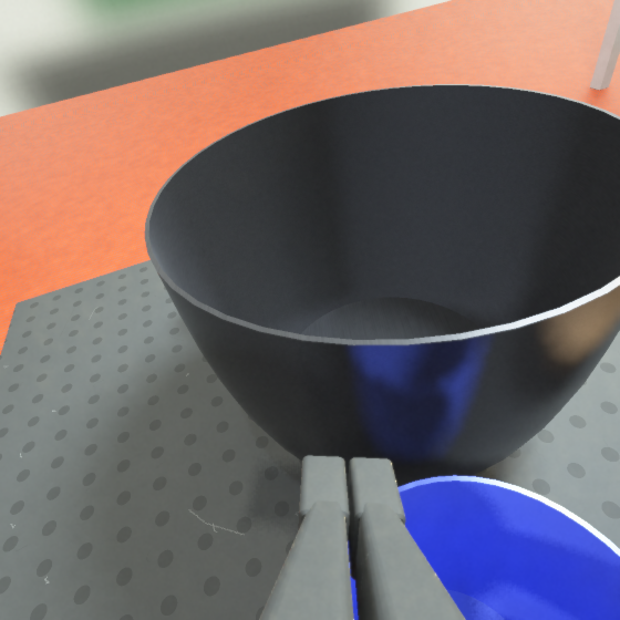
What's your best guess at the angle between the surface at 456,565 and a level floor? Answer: 87 deg
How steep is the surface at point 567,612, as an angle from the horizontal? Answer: 87 deg
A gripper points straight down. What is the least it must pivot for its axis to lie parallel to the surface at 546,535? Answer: 2 deg
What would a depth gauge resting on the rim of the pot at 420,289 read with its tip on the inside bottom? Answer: 13.1cm
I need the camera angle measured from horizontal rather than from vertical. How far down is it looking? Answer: 43 deg
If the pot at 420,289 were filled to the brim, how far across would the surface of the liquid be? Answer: 18.0cm
